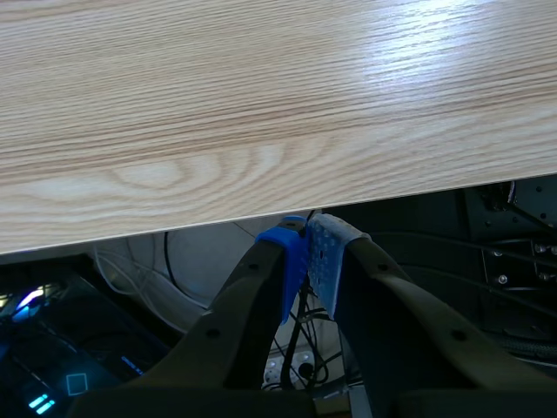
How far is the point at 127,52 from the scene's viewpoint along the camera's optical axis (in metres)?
0.177

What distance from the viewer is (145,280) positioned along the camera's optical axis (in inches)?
36.69

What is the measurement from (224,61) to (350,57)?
0.064m

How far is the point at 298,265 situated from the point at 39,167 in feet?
0.503

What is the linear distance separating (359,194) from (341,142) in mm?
28

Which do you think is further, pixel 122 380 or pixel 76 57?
pixel 122 380

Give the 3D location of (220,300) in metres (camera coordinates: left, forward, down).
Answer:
(0.014, 0.077, 0.019)

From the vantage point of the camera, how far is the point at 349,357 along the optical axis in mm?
404

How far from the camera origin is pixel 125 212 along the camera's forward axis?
0.575 feet

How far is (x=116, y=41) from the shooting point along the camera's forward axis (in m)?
0.178

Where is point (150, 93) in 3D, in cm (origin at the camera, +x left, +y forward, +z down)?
(6.8, 17.6, -6.3)

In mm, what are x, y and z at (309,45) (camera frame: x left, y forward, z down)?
(-14, 172, -86)

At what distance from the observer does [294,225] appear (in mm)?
118

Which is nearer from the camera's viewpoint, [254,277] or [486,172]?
[254,277]

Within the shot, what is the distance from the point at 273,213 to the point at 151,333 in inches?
31.13

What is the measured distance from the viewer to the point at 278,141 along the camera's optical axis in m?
0.172

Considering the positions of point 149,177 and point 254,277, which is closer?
point 254,277

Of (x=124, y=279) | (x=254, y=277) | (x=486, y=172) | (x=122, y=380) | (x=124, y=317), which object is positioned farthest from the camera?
(x=124, y=279)

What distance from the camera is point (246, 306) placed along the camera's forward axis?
0.074 meters

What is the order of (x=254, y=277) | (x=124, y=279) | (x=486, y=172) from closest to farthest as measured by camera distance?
1. (x=254, y=277)
2. (x=486, y=172)
3. (x=124, y=279)

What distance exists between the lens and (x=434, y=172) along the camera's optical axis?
0.167 metres

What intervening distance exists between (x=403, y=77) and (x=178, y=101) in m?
0.114

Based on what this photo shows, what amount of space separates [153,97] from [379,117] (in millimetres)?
115
